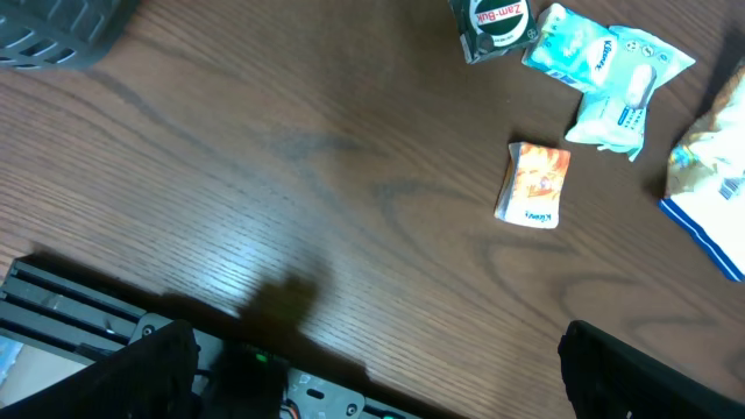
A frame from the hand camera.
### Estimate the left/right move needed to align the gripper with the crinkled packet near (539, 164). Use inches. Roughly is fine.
Right 6 inches

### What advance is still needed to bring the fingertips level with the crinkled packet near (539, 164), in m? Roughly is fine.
0.25 meters

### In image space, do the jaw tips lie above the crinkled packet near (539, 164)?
No

